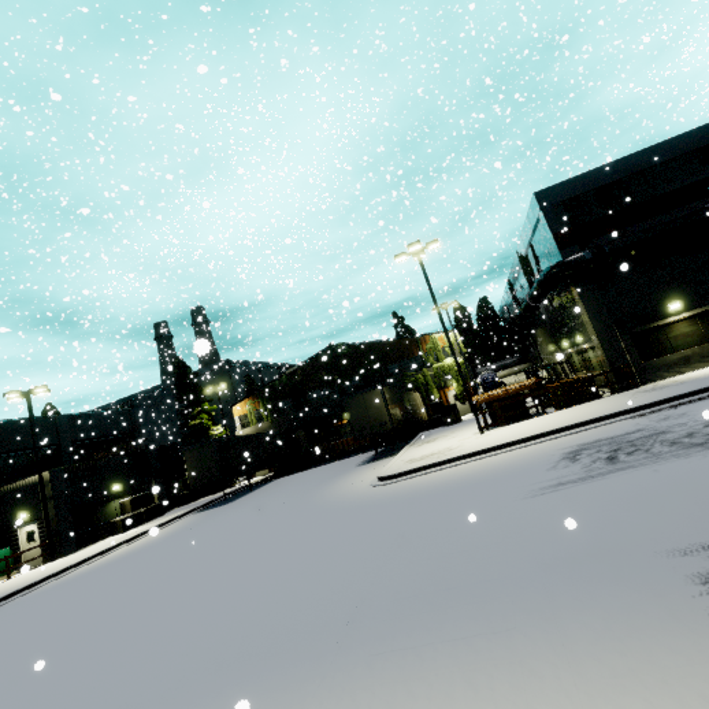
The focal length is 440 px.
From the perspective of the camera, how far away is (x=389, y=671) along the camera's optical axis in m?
5.35

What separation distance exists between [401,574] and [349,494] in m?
10.1

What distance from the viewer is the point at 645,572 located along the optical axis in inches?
222

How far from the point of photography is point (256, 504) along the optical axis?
24.4 m

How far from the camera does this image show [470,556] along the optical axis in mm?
7940

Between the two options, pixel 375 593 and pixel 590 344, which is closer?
pixel 375 593

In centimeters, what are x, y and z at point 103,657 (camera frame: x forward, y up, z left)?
(883, -576, 480)

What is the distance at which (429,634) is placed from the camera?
5860 millimetres

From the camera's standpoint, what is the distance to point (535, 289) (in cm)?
2506

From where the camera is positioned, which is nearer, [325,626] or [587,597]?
[587,597]

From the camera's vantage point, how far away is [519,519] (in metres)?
8.99

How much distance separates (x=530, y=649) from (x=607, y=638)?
30.5 inches

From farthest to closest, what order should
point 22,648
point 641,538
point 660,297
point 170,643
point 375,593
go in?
point 660,297, point 22,648, point 170,643, point 375,593, point 641,538

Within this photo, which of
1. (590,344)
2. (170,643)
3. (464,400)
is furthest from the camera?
(464,400)

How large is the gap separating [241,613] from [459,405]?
33865 mm

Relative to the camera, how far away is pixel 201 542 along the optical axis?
1793 cm

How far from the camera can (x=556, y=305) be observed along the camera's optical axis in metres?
28.5

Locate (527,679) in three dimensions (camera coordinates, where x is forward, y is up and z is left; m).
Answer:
(4.49, -3.13, -1.68)

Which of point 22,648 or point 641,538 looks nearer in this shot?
point 641,538

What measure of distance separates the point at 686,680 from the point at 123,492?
33932mm

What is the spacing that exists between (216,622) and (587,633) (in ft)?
22.2

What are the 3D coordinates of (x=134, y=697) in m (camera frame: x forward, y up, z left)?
(6.80, -4.99, 3.21)

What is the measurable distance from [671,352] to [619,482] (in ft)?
51.2
